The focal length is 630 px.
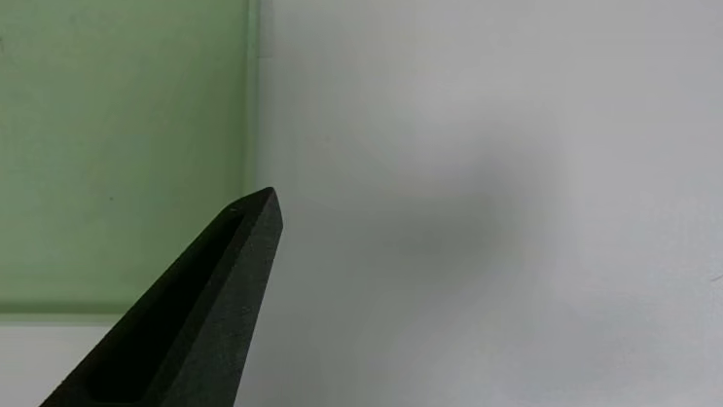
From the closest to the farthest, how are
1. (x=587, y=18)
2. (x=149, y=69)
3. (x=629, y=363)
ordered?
(x=629, y=363) → (x=587, y=18) → (x=149, y=69)

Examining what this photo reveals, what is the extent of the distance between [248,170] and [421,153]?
0.235ft

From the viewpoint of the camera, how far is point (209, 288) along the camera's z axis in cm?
9.4

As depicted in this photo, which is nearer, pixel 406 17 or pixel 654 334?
pixel 654 334

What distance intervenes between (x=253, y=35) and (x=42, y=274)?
0.13 metres

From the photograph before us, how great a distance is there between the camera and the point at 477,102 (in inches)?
10.40

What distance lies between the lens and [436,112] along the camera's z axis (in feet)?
0.87

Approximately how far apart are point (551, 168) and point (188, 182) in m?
0.15

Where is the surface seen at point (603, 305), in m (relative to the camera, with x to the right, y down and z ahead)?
(0.099, 0.041, 0.244)

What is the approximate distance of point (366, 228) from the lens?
26.3 cm

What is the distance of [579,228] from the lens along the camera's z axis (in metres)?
0.25

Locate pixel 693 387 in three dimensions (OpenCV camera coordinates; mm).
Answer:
(134, 74, 234)

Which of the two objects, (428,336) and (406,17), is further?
(406,17)

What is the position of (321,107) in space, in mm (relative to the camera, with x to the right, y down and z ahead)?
(-15, -40, 273)

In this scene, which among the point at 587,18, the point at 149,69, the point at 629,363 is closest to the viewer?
the point at 629,363

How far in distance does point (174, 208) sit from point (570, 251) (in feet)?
0.54

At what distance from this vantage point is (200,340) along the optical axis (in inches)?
3.40

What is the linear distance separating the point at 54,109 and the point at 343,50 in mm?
123

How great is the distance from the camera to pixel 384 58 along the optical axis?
0.27 meters

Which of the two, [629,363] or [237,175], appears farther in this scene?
[237,175]

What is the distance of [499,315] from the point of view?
0.25 meters

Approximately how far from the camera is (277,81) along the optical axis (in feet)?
0.91

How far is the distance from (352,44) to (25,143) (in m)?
0.14
